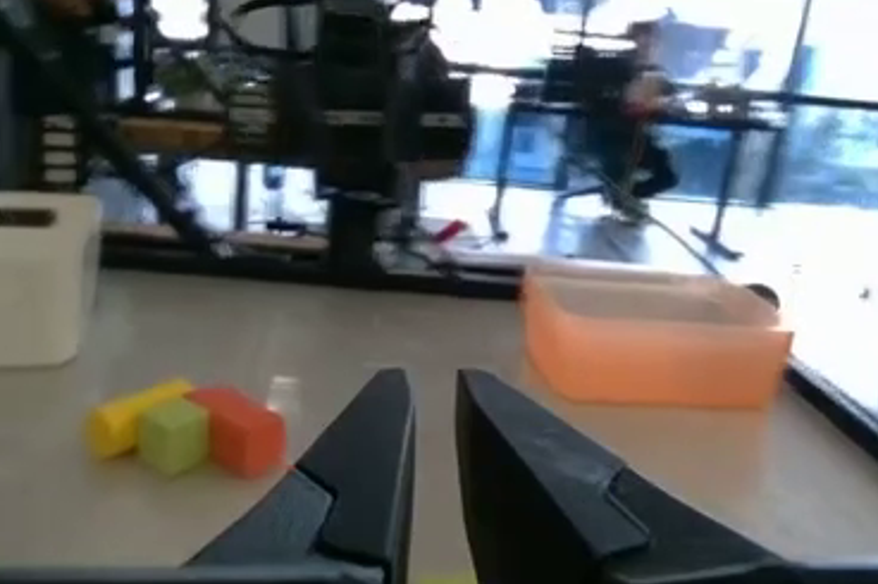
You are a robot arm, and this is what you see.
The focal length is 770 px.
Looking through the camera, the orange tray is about 538 millimeters away.
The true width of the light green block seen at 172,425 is 37 millimeters.
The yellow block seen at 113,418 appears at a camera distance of 428 millimeters.
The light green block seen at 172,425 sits 421 millimeters from the camera.
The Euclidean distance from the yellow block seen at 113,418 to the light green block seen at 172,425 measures 36 millimeters.
